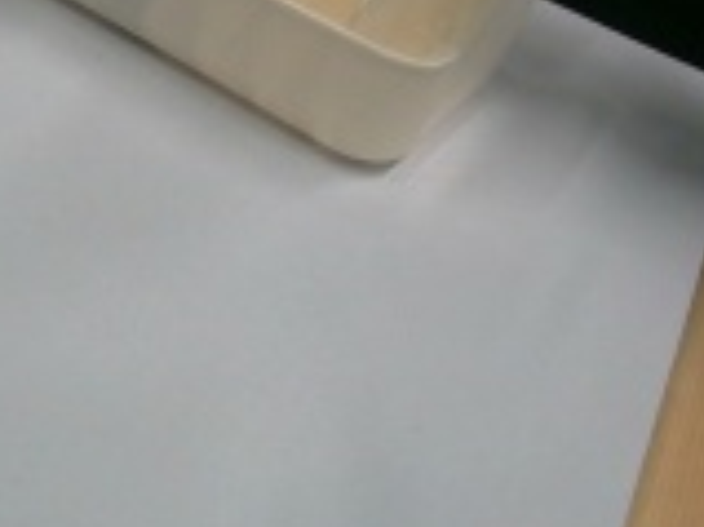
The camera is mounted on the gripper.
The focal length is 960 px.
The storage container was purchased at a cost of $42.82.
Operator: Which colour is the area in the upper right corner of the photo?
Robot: The area in the upper right corner is black.
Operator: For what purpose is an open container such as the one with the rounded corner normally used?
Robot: Holding or organising items
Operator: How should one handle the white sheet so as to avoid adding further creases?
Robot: Lift it gently and keep it flat
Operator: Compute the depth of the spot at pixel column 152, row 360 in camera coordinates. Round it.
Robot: roughly 25 centimeters
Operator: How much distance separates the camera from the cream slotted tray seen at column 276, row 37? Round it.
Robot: roughly 33 centimeters
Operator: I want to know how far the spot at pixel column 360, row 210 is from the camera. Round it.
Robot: roughly 34 centimeters
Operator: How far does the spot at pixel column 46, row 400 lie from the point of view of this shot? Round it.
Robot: roughly 23 centimeters
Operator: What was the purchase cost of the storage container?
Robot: The storage container cost $42.82.
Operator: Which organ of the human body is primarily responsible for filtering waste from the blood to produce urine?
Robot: The kidney filters waste from the blood to produce urine.
